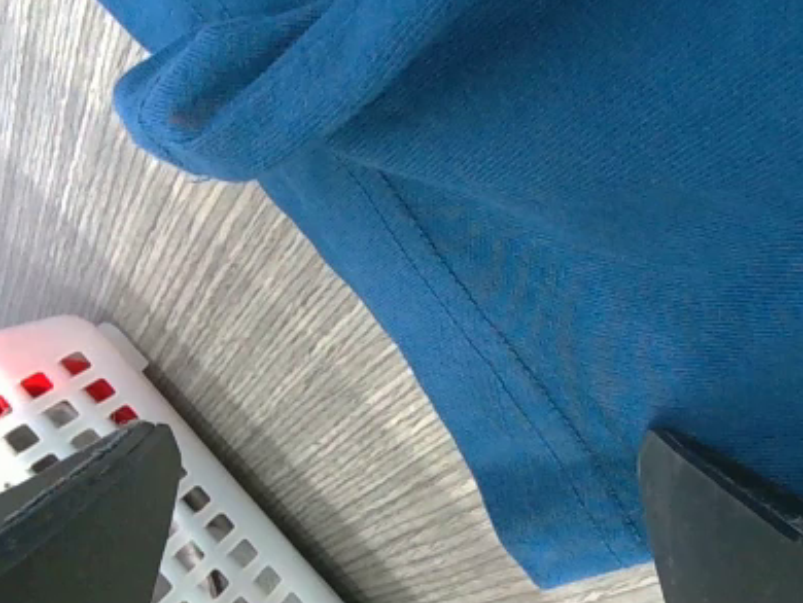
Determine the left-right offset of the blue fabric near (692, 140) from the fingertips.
4.2 cm to the right
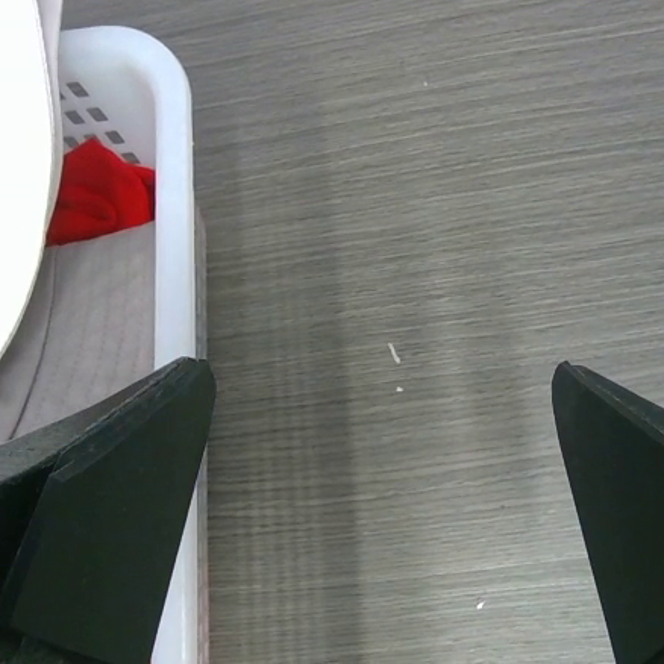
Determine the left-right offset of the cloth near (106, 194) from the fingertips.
12.5 cm to the left
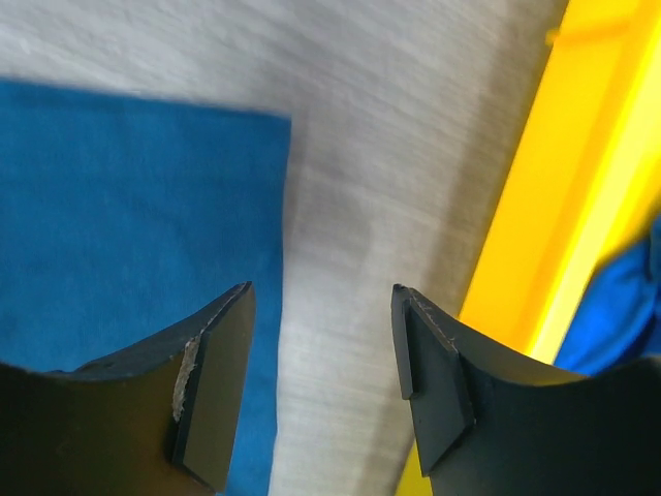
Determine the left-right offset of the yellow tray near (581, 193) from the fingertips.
8.6 cm to the right
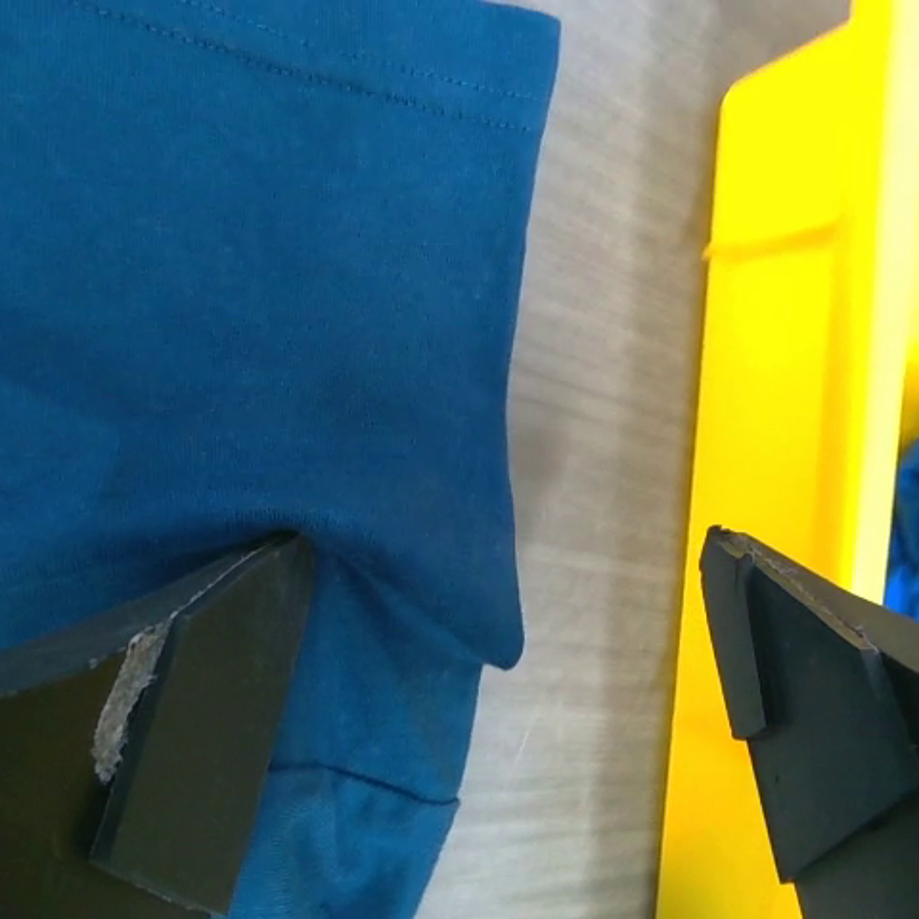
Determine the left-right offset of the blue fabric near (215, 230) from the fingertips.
5.3 cm to the left
